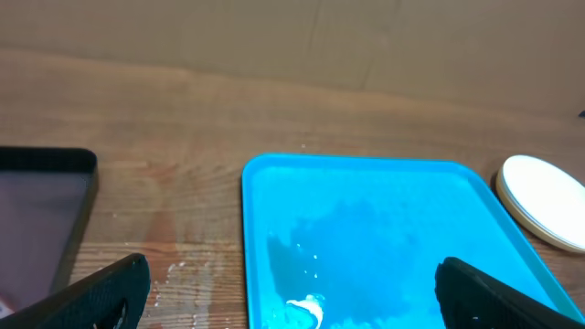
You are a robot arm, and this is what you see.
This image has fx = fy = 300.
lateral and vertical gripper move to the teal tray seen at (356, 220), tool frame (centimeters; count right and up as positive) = [+8.9, -17.9]
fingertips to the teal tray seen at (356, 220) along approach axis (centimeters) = 26.7
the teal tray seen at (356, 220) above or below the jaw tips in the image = above
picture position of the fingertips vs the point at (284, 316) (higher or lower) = higher
